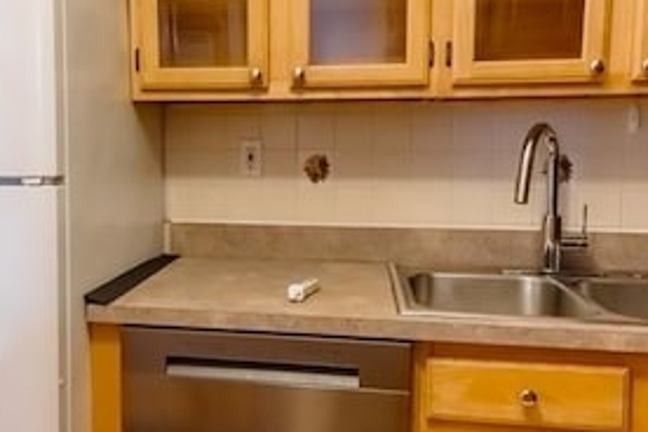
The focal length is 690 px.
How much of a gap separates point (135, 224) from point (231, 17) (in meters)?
0.59

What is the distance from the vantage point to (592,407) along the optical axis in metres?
1.43

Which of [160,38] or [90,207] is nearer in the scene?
[90,207]

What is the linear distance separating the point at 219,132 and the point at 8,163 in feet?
2.89

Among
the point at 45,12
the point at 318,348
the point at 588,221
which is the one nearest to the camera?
the point at 45,12

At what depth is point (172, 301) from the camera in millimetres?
1497

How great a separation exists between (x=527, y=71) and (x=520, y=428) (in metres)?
0.80

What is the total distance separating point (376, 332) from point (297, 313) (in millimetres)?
166

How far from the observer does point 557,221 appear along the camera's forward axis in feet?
6.25

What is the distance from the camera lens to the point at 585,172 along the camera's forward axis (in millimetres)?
2002

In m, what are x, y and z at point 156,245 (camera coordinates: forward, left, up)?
(1.98, 0.50, -0.08)

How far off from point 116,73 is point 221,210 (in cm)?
59

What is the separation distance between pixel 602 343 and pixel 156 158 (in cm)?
125

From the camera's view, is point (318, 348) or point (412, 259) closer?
point (318, 348)

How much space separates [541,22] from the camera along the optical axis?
1.71 meters

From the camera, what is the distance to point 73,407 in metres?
1.39

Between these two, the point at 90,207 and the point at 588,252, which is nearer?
the point at 90,207

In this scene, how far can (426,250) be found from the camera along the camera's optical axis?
2.03 meters

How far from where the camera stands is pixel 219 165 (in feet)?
6.79

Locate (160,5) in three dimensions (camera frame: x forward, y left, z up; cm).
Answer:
(172, 42, 54)

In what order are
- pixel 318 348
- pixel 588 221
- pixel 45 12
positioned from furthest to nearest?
1. pixel 588 221
2. pixel 318 348
3. pixel 45 12

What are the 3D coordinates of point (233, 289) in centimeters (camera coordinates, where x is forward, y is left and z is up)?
(165, 22, -18)

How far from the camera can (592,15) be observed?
1.65 meters
